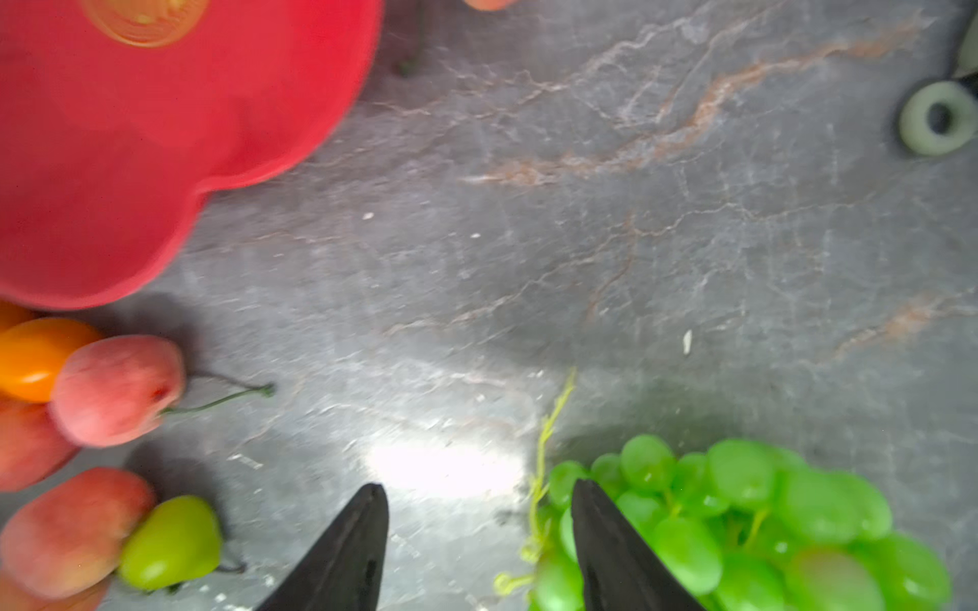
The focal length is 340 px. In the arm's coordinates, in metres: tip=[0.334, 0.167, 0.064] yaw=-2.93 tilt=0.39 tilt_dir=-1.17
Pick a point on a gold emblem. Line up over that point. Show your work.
Gold emblem: at (134, 22)
Going straight down, the gripper lands at: (490, 415)
Error right in the image ≈ -0.152 m
Error up in the image ≈ 0.155 m
Image right, in the arm's axes = (cos(yaw), sin(yaw)) = (cos(-2.93), sin(-2.93)) = (-0.978, -0.210)
Image up, in the arm's axes = (-sin(yaw), cos(yaw)) = (0.210, -0.978)
Move = error right × image right + error up × image up = -0.152 × (-0.978, -0.210) + 0.155 × (0.210, -0.978) = (0.181, -0.120) m
Target = tip + move = (0.334, 0.167) + (0.181, -0.120) = (0.515, 0.047) m
Distance to move = √(0.181² + (-0.120)²) = 0.217 m
Already lined up (within 0.02 m)? 0.217 ≥ 0.02, so no
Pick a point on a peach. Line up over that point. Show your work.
Peach: at (120, 380)
Going straight down, the gripper lands at: (490, 415)
Error right in the image ≈ -0.138 m
Error up in the image ≈ 0.019 m
Image right, in the arm's axes = (cos(yaw), sin(yaw)) = (cos(-2.93), sin(-2.93)) = (-0.978, -0.210)
Image up, in the arm's axes = (-sin(yaw), cos(yaw)) = (0.210, -0.978)
Move = error right × image right + error up × image up = -0.138 × (-0.978, -0.210) + 0.019 × (0.210, -0.978) = (0.139, 0.010) m
Target = tip + move = (0.334, 0.167) + (0.139, 0.010) = (0.473, 0.177) m
Distance to move = √(0.139² + 0.010²) = 0.139 m
Already lined up (within 0.02 m)? 0.139 ≥ 0.02, so no
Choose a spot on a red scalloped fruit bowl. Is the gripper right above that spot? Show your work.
Red scalloped fruit bowl: at (164, 100)
Going straight down, the gripper lands at: (490, 415)
Error right in the image ≈ -0.141 m
Error up in the image ≈ 0.126 m
Image right, in the arm's axes = (cos(yaw), sin(yaw)) = (cos(-2.93), sin(-2.93)) = (-0.978, -0.210)
Image up, in the arm's axes = (-sin(yaw), cos(yaw)) = (0.210, -0.978)
Move = error right × image right + error up × image up = -0.141 × (-0.978, -0.210) + 0.126 × (0.210, -0.978) = (0.164, -0.094) m
Target = tip + move = (0.334, 0.167) + (0.164, -0.094) = (0.498, 0.073) m
Distance to move = √(0.164² + (-0.094)²) = 0.189 m
Lined up (within 0.02 m)? 0.189 ≥ 0.02, so no
